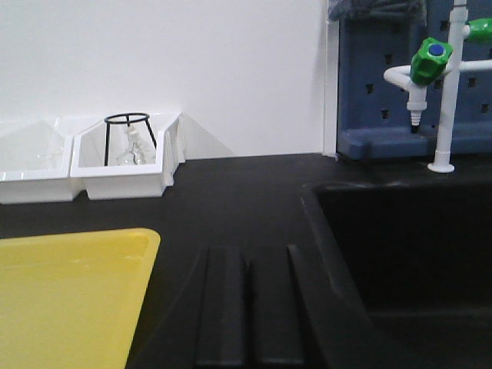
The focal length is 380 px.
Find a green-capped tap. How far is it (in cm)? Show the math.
Location: (430, 62)
Endpoints: (414, 55), (444, 69)
Apparent span = √((444 − 414)² + (69 − 55)²) = 33 px
Physical span ≈ 4.5 cm
Depth = focal length × physical span / apparent span = 380 × 4.5 / 33 = 51.8 cm
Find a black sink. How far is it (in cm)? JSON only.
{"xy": [415, 246], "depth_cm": 69.9}
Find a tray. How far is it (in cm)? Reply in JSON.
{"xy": [70, 292], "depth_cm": 41.1}
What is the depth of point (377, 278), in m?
0.713
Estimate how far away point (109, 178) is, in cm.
63.9
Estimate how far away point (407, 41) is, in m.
0.755
